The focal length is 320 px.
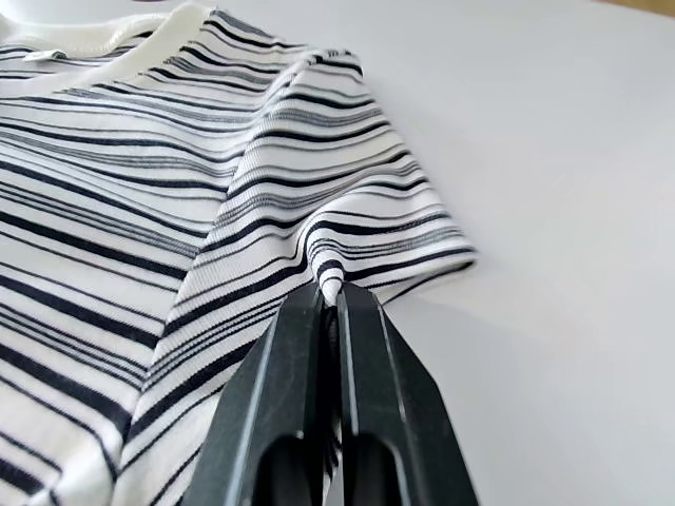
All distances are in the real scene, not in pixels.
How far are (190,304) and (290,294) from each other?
0.107ft

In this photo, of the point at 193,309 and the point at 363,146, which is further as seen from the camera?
the point at 363,146

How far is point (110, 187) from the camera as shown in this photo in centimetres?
12.2

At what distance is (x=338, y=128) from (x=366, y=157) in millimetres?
19

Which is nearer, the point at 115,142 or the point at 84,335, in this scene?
the point at 84,335

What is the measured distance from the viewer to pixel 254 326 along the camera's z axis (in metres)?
0.095

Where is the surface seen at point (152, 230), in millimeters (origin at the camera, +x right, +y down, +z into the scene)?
(-65, -15, 115)

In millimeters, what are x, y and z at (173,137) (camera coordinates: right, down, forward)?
(-68, -57, 135)

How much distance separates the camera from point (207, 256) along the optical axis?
10.8 centimetres

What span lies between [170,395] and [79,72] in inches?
6.65

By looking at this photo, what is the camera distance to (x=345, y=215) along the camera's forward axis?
0.115 metres

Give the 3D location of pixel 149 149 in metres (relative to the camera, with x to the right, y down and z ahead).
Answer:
(-0.076, -0.050, 0.131)

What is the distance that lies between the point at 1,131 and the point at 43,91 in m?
0.028

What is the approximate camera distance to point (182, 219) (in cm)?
11.7

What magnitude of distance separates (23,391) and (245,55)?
0.169m

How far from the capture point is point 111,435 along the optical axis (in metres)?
0.081

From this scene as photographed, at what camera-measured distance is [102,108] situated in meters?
0.142

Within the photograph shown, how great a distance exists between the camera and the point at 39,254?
0.108 metres

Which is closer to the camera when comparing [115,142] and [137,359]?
[137,359]

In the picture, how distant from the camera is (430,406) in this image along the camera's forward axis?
0.058 meters
